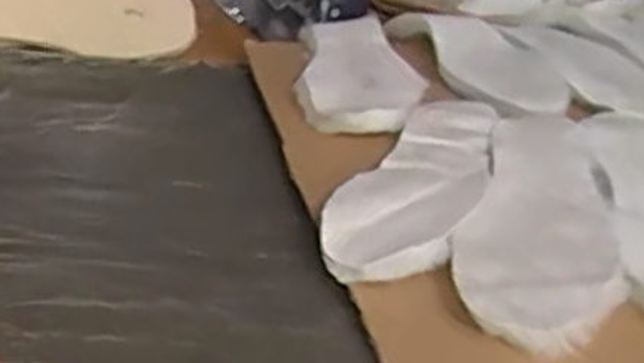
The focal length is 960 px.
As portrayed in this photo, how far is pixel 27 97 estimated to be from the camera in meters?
0.746

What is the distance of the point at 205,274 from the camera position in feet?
1.931

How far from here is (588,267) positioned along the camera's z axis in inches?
23.11

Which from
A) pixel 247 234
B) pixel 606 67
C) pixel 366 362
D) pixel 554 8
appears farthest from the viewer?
pixel 554 8

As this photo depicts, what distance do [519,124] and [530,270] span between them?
0.664 ft

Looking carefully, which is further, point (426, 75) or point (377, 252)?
point (426, 75)

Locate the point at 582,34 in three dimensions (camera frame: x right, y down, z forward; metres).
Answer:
(0.254, -0.144, 0.960)

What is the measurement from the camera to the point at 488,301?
1.806ft

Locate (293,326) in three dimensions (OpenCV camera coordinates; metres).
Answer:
(-0.017, 0.083, 0.558)

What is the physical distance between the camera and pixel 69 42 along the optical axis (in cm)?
87.2

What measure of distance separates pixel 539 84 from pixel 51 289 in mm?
495

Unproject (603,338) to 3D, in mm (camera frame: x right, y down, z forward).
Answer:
(155, 87, 556)

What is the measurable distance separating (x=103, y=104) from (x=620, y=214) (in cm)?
40.9

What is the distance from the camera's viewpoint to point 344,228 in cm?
61.0

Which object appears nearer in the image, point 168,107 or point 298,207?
point 298,207

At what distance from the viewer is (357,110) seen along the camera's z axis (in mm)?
762

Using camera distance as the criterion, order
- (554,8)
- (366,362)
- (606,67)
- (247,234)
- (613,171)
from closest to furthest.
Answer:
(366,362)
(247,234)
(613,171)
(606,67)
(554,8)

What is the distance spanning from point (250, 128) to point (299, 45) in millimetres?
149

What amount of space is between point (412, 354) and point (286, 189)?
0.192 meters

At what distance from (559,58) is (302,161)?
302 millimetres

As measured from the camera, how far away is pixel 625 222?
0.662m

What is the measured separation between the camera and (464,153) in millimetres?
717

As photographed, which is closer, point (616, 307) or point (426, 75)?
point (616, 307)
